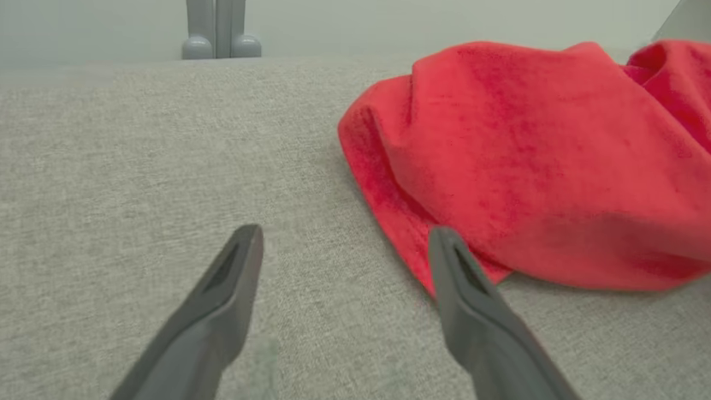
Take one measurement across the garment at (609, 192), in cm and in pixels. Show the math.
Real size ~ 9.6 cm
Opposite edges: (608, 57), (610, 287)
Size in pixels = sqrt((610 - 608)**2 + (287 - 57)**2) = 230 px
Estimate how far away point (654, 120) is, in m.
0.159
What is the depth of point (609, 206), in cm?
15.3
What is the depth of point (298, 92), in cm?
27.1
